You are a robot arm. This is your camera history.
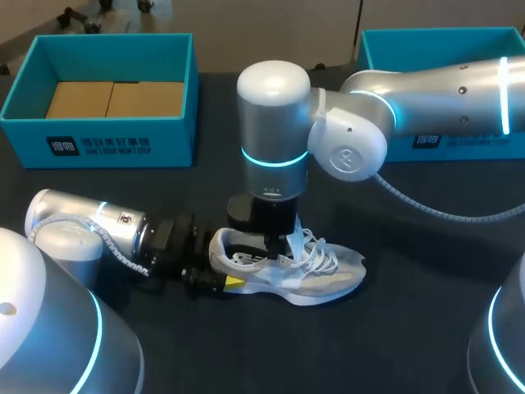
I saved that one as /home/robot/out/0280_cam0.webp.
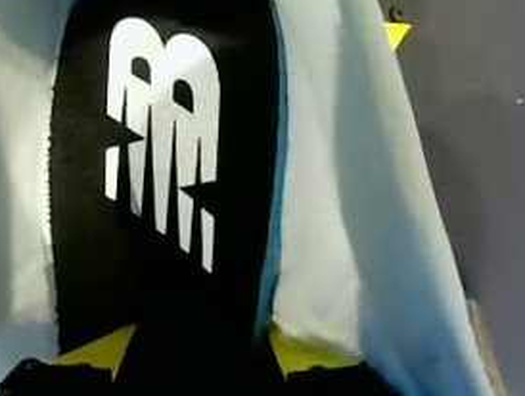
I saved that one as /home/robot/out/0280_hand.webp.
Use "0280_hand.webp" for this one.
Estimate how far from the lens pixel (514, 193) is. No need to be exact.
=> It's roughly 13cm from the lens.
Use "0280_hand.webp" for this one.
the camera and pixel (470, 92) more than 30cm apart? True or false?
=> false
